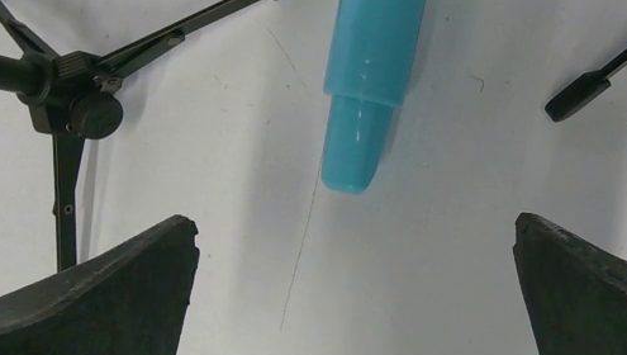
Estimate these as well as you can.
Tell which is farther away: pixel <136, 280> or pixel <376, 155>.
pixel <376, 155>
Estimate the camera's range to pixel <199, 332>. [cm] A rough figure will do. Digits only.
26
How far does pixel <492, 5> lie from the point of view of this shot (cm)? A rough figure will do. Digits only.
21
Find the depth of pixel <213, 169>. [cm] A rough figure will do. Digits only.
26
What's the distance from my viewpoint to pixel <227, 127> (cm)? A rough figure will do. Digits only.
26
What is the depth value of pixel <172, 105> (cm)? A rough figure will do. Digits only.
27
